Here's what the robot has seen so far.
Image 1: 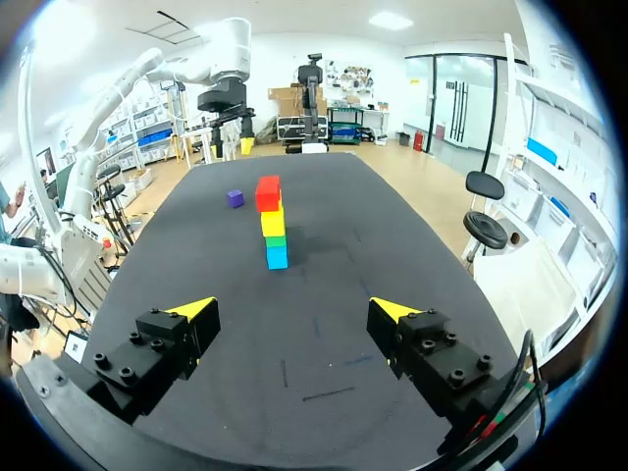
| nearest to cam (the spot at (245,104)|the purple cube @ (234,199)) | the spot at (245,104) |
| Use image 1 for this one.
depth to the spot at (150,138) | 3.3 m |
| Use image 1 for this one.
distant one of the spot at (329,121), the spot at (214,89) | the spot at (329,121) |
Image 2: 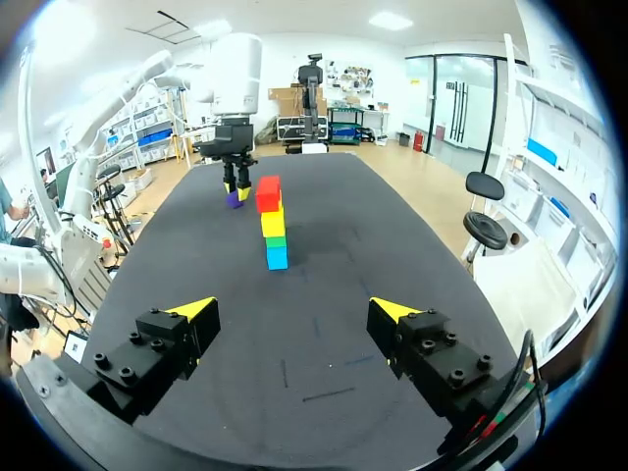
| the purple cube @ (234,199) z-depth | 0.5 m |
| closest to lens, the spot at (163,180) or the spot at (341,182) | the spot at (341,182) |
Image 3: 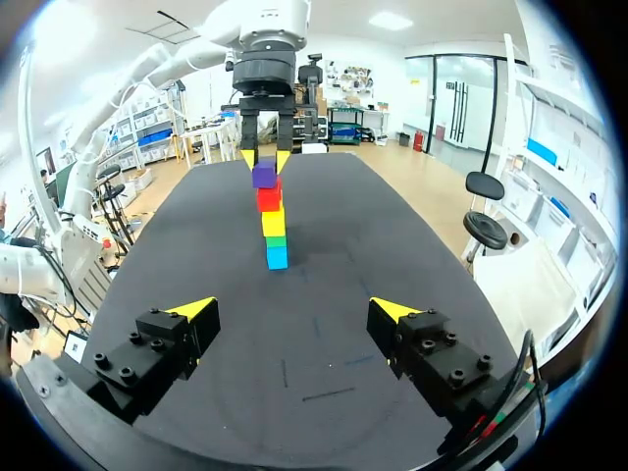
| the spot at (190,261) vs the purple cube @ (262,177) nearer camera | the purple cube @ (262,177) |
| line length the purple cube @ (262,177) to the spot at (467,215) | 1.2 m |
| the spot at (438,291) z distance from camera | 0.3 m |
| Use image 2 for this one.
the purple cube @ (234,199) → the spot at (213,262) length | 0.2 m |
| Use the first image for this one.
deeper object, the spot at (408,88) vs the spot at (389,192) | the spot at (408,88) |
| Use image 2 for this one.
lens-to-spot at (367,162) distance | 3.1 m |
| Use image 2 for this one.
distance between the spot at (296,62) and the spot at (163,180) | 3.4 m |
